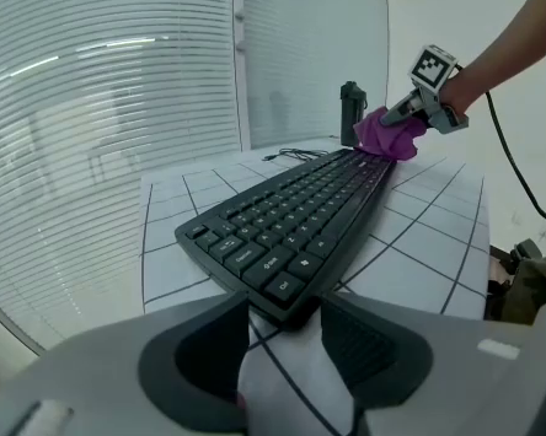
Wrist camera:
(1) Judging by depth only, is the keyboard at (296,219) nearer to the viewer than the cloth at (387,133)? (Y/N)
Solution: Y
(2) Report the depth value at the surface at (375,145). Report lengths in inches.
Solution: About 15.1 in
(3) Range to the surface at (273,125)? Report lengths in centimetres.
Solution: About 63.4 cm
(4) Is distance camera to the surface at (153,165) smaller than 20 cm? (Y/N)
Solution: N
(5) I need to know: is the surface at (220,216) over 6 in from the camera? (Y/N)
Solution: Y
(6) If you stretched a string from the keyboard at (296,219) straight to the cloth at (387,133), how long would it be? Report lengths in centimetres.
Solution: About 34.6 cm
